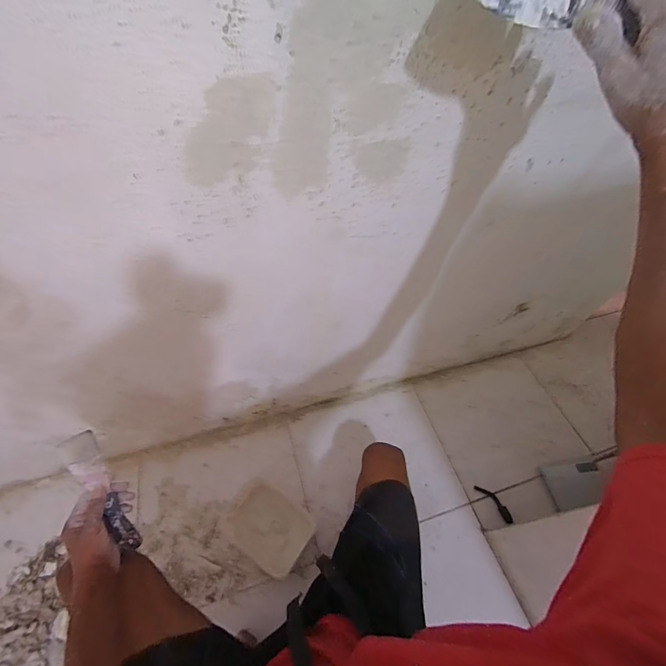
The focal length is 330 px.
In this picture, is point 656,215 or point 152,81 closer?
point 656,215

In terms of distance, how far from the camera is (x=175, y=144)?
340 mm

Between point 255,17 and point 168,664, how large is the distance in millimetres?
770

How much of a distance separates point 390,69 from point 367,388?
78.0 centimetres

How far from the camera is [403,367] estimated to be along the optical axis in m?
0.963

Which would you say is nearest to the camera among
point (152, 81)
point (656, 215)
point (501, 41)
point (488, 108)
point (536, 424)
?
point (656, 215)

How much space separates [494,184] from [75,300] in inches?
25.61

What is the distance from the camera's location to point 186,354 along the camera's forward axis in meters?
0.611

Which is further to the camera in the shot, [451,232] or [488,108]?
[451,232]

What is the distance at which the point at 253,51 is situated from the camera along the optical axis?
0.985 ft

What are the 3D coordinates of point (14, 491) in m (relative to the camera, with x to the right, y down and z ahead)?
(-0.805, 0.401, 0.827)

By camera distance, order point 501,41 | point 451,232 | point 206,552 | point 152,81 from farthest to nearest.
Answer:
point 206,552
point 451,232
point 501,41
point 152,81

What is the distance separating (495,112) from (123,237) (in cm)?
49.8

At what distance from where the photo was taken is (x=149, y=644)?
1.511 feet

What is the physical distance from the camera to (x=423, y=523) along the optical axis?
819 millimetres

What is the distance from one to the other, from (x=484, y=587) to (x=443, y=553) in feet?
0.323

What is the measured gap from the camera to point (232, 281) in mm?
493

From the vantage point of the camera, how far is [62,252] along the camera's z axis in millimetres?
412

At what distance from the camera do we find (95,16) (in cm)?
25.5

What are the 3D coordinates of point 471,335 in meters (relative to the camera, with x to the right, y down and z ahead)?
(0.396, 0.006, 0.938)

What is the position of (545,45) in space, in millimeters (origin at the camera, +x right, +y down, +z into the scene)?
(242, -327, 372)

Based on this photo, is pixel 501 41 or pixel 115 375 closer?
pixel 501 41

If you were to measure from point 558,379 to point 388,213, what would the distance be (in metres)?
0.878
